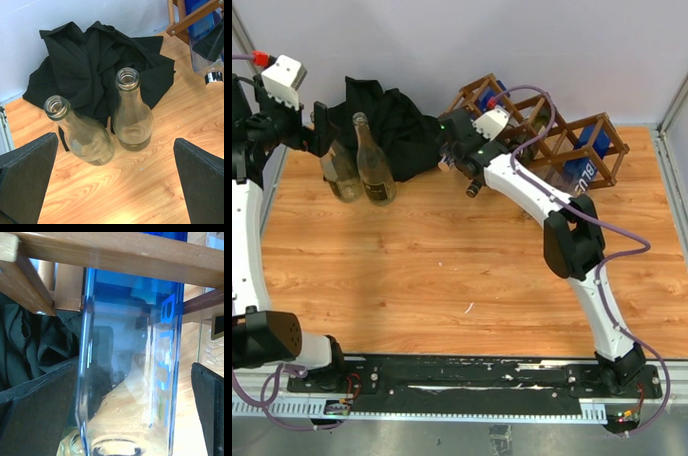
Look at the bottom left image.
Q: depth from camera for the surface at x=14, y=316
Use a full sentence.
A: Along the camera's viewing axis, the surface at x=14, y=316 is 31.6 centimeters out.
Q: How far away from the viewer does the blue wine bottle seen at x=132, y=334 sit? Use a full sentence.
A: The blue wine bottle seen at x=132, y=334 lies at roughly 12.2 centimeters from the camera.
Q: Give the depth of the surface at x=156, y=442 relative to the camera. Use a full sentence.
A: The camera is separated from the surface at x=156, y=442 by 12.8 centimeters.
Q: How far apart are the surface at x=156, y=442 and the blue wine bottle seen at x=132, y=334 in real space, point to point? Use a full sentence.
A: The distance from the surface at x=156, y=442 to the blue wine bottle seen at x=132, y=334 is 7.3 centimeters.
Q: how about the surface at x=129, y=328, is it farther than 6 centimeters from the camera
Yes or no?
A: Yes.
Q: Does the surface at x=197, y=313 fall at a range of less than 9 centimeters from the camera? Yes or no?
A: No.
